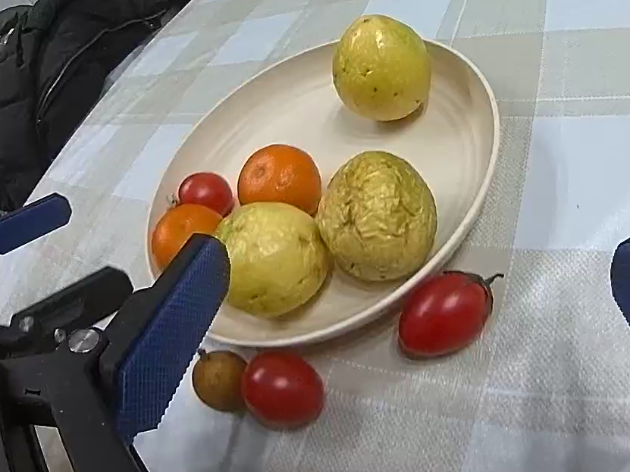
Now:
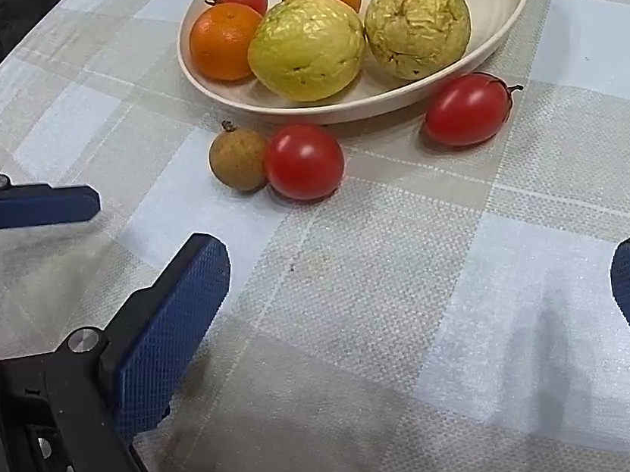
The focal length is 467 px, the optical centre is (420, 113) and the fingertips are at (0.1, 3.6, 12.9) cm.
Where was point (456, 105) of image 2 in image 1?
[431, 314]
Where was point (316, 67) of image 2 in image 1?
[273, 294]
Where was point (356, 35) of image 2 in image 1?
[310, 248]
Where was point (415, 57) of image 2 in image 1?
[375, 267]
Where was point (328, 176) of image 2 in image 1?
[309, 403]
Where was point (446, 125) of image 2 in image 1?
[421, 340]
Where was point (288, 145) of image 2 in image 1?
[262, 377]
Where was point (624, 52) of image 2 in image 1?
[620, 185]
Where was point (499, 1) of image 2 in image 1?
[471, 150]
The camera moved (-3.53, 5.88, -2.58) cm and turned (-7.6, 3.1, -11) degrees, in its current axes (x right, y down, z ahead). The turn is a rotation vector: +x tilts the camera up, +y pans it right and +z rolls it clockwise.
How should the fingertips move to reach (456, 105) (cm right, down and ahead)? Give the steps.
Match in image 1: (431, 314)
Lens distortion: too large to triangulate
Estimated depth ≈ 20.2 cm
Right of the camera = (x - centre x) · depth / focal length = (456 - 420) · 20.2 / 467 = 1.6 cm
Down from the camera = (y - centre y) · depth / focal length = (105 - 113) · 20.2 / 467 = -0.3 cm
Offset = (right, down, depth) - fingertips = (1.6, -0.3, 20.2) - (0.1, 3.6, 12.9) = (1.5, -3.9, 7.3) cm
If I closed now, would that point be between the fingertips? no
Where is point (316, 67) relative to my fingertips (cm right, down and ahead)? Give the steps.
Match in image 1: (273, 294)
Lens distortion: too large to triangulate
Estimated depth ≈ 21.2 cm
Right of the camera = (x - centre x) · depth / focal length = (316 - 420) · 21.2 / 467 = -4.7 cm
Down from the camera = (y - centre y) · depth / focal length = (67 - 113) · 21.2 / 467 = -2.1 cm
Offset = (right, down, depth) - fingertips = (-4.7, -2.1, 21.2) - (0.1, 3.6, 12.9) = (-4.8, -5.7, 8.3) cm
If I closed now, would that point be between the fingertips? no
